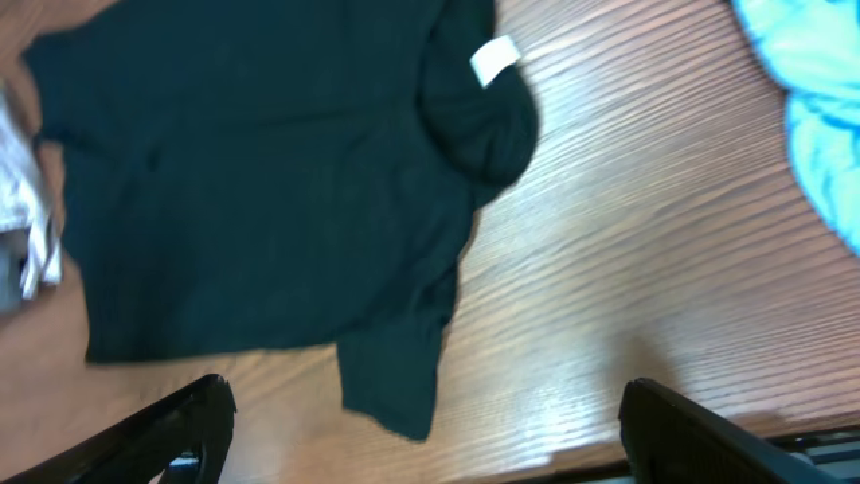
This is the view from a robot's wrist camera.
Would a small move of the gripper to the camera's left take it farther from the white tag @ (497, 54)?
Yes.
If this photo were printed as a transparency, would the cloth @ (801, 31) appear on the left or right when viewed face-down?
Left.
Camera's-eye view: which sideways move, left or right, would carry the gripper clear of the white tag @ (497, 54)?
Left.
